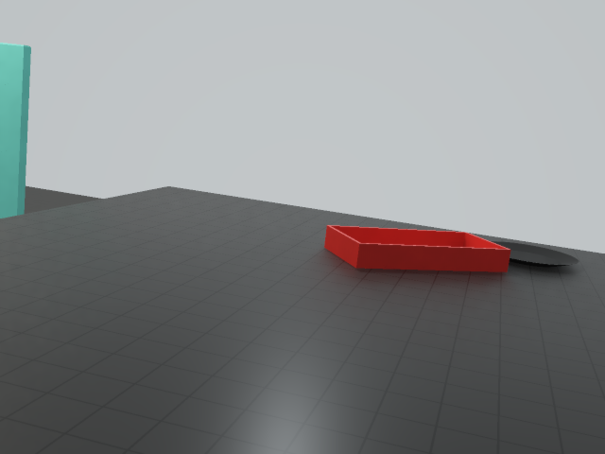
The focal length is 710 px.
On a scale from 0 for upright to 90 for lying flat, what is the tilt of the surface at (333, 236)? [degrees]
0 deg.
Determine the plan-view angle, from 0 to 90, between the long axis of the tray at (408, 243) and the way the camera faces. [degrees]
70 deg.
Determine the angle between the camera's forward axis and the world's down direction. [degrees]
80 deg.
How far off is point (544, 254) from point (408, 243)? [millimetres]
273 mm.
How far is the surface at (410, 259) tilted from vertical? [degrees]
0 deg.
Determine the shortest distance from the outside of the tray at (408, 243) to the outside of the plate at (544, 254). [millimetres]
20 mm.
